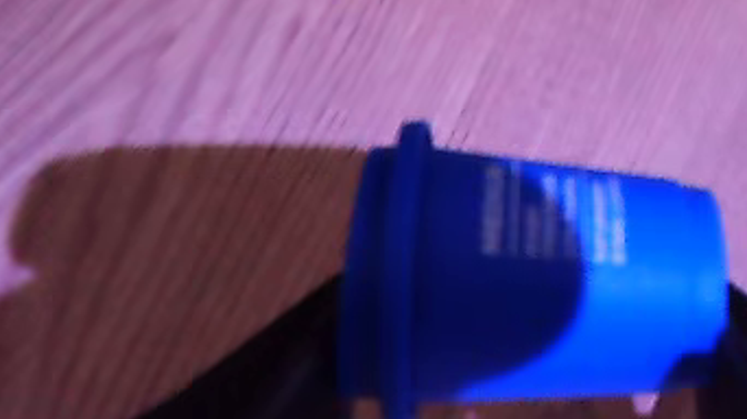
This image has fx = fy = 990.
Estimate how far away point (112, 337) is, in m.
0.221
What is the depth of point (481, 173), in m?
0.107
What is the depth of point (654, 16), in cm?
27.4
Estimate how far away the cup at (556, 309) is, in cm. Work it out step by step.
Physical size ~ 4.0 cm
Endpoints: (348, 261), (712, 346)
Size in the image = sqrt((712 - 348)**2 + (346 - 261)**2) = 374 px
Depth = focal length * physical size / size in the image = 990 * 4.0 / 374 = 10.6 cm
